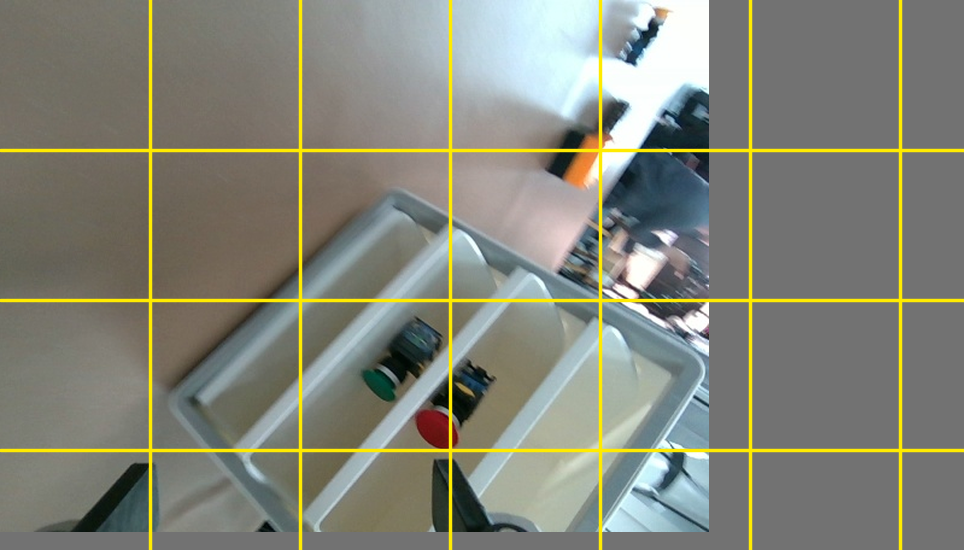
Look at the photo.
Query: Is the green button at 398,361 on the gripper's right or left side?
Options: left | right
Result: right
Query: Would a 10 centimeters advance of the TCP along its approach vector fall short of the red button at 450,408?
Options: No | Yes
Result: Yes
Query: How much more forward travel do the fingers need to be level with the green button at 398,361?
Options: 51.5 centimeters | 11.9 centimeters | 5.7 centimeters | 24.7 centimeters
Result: 24.7 centimeters
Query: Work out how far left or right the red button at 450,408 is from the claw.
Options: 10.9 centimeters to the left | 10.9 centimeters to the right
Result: 10.9 centimeters to the right
